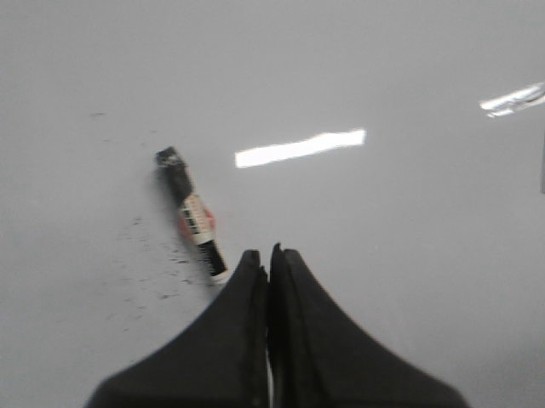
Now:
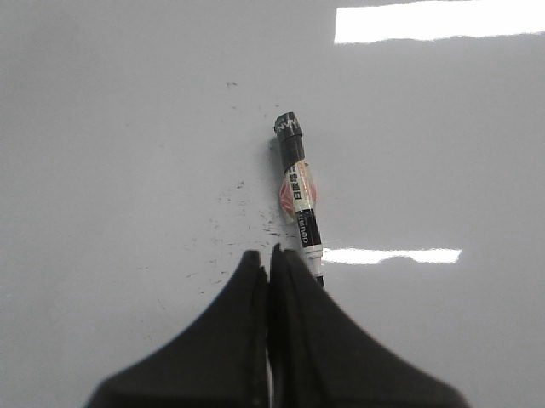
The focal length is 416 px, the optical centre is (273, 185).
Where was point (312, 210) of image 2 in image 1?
[212, 241]
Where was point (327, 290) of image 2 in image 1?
hidden
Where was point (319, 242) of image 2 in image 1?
[226, 269]
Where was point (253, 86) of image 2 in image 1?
[124, 114]
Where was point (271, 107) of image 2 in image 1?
[147, 133]
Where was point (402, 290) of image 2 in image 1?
hidden
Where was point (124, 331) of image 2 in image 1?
[60, 381]
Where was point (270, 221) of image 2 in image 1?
[174, 250]
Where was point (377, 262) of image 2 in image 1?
hidden
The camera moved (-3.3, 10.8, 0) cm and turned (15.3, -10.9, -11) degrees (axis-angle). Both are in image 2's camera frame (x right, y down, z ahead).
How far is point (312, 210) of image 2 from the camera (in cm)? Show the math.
In image 1: (212, 241)
Lens distortion: small
With the camera's turn undone = (212, 241) rotated by (-15.3, 10.9, 11) degrees = (269, 353)
Shift in y = 353 - 210 = 143 px
Pixels from centre = 353 - 185 = 168 px
Depth = (focal length * move down - pixels from centre * move ahead) / shift = (416 * 10.8 - 168 * 0) / 143 = (4492.8 - 0) / 143 = 4492.8 / 143 = 31.4 cm
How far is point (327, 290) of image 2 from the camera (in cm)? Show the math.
In image 1: hidden, so can't triangulate
Depth: about 32.6 cm
